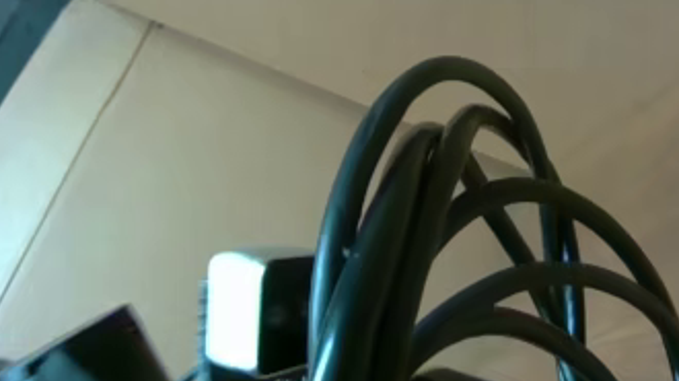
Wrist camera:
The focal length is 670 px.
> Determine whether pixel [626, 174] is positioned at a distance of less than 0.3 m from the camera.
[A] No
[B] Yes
[A]
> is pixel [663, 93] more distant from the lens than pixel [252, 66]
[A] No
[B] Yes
[A]
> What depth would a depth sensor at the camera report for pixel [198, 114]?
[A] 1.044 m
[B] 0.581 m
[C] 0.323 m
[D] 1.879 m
[A]
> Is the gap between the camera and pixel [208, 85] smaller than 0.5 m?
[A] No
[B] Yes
[A]
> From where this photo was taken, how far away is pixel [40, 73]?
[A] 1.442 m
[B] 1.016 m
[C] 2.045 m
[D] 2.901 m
[B]
